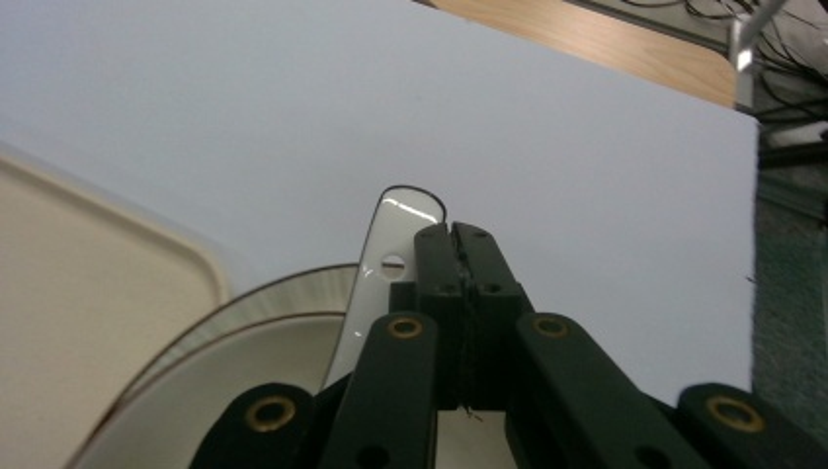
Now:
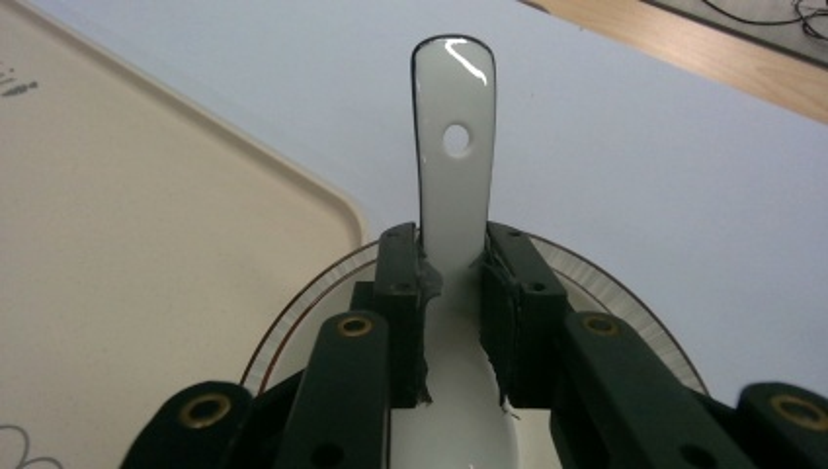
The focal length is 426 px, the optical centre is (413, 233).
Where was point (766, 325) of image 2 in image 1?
[683, 324]
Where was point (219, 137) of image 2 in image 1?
[37, 188]
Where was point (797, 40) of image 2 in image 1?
[683, 18]
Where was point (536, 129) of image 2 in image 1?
[427, 137]
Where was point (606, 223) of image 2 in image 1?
[510, 234]
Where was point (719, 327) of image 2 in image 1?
[637, 334]
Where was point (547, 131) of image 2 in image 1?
[439, 138]
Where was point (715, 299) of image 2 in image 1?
[631, 304]
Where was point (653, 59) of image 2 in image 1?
[544, 48]
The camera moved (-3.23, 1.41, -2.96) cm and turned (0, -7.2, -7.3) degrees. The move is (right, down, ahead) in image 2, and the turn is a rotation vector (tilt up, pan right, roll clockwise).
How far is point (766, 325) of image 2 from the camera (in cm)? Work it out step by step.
Same point in image 1: (683, 324)
Lens distortion: small
Corrected for the turn = (683, 324) rotated by (0, 7.2, 7.3) degrees = (749, 373)
Disparity in y = 373 - 325 = 48 px
Pixels from centre = 373 - 233 = 140 px
Depth = (focal length × move down - pixels from centre × move ahead) / disparity = (426 × 1.41 - 140 × (-2.96)) / 48 = (600.66 - (-414.4)) / 48 = 1015.06 / 48 = 21.1 cm
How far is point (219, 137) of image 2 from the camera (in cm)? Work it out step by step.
Same point in image 1: (37, 188)
Lens distortion: small
Corrected for the turn = (37, 188) rotated by (0, 7.2, 7.3) degrees = (131, 152)
Disparity in x = 131 - 219 = -88 px
Pixels from centre = 131 - 413 = -282 px
Depth = (focal length × move right - pixels from centre × move ahead) / disparity = (426 × (-3.23) - (-282) × (-2.96)) / (-88) = (-1375.98 - 834.72) / (-88) = -2210.7 / (-88) = 25.1 cm
